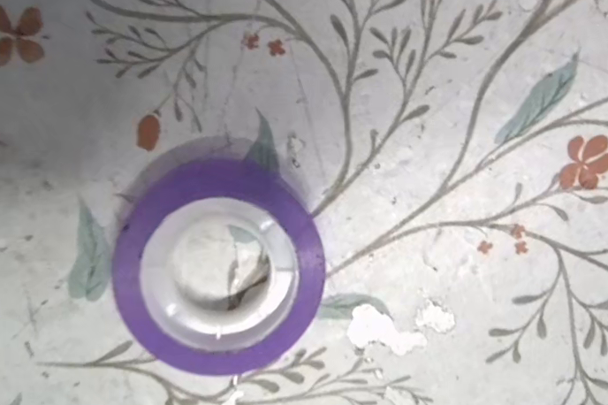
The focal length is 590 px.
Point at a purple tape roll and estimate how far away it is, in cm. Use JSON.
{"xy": [201, 179], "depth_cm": 14.7}
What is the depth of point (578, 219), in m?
0.16
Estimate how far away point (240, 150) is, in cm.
14.6
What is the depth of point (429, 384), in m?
0.17
